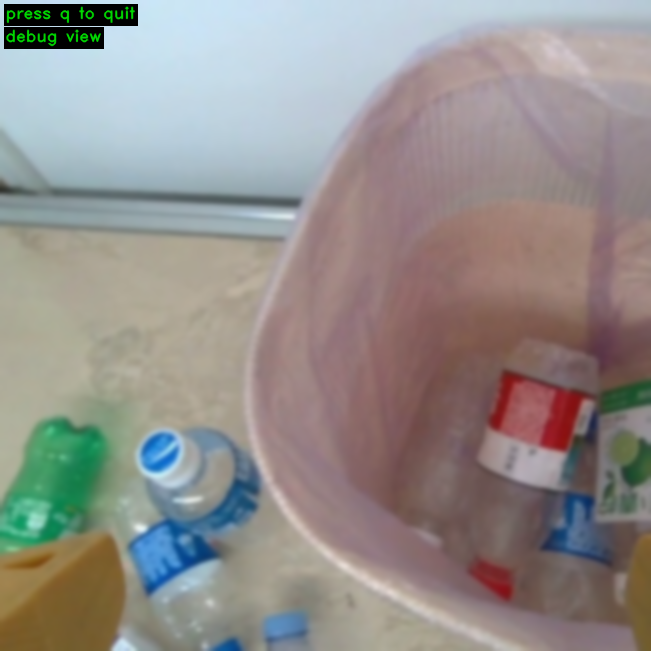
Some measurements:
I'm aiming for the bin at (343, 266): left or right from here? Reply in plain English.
In the photo, the bin at (343, 266) is found to the left of the gripper.
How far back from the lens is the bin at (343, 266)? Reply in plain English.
The bin at (343, 266) lies at roughly 0.252 meters from the camera.
